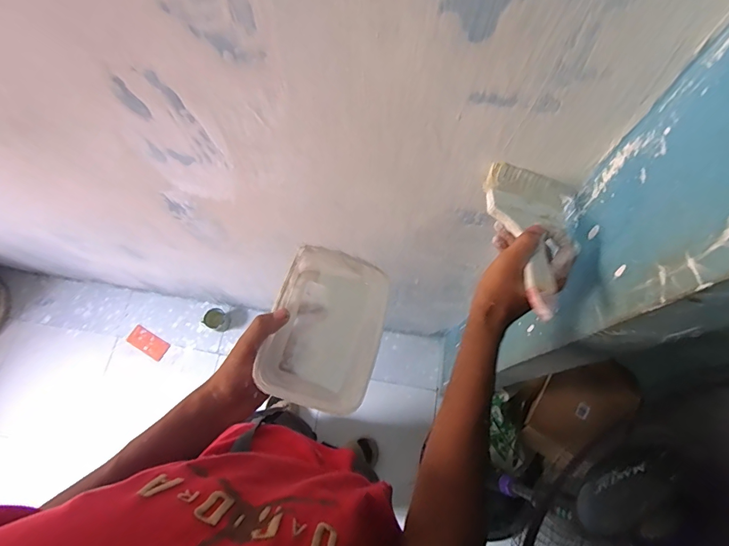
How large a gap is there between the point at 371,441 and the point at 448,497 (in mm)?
982

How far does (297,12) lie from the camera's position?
1.116ft

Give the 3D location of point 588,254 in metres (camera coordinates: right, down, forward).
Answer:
(0.247, -0.020, 0.451)

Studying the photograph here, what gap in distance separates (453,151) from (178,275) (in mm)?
1122

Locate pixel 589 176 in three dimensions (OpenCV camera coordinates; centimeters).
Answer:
(25.7, -11.0, 46.5)

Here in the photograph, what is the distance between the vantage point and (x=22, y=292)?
162.3 cm

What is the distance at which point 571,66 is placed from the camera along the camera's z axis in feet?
1.112

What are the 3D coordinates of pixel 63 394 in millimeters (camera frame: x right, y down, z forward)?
(-1113, 448, 1508)

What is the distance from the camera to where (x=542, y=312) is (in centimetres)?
38.4

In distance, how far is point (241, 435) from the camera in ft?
1.957

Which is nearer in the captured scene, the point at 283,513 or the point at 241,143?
the point at 283,513

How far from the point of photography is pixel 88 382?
1.508 meters

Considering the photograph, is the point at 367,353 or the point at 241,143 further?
the point at 241,143

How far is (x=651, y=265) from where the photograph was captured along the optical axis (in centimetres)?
33.5

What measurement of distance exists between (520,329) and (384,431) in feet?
3.041

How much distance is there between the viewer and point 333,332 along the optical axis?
47.7 centimetres

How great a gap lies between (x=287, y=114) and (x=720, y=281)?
0.419m

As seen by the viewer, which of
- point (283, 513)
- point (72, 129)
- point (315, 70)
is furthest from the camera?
point (72, 129)

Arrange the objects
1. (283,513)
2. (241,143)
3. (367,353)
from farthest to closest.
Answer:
(241,143)
(367,353)
(283,513)

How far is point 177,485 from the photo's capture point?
0.290m

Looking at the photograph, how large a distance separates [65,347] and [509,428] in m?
1.612

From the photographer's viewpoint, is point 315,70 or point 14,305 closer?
point 315,70

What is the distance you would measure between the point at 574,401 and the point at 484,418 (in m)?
0.943
